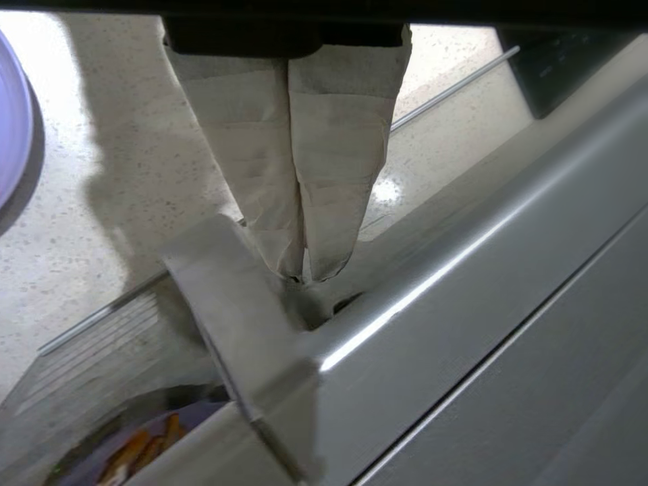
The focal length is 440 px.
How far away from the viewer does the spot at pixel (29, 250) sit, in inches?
Approximately 12.4 inches.

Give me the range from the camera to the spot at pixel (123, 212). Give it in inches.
Approximately 13.2 inches.

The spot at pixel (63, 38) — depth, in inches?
Approximately 12.5 inches.

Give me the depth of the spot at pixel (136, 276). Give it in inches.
Approximately 13.5 inches.

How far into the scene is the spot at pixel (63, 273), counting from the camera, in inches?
Approximately 12.7 inches.

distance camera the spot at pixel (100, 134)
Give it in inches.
Approximately 12.9 inches.

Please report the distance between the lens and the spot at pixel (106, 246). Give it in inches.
Approximately 13.1 inches.

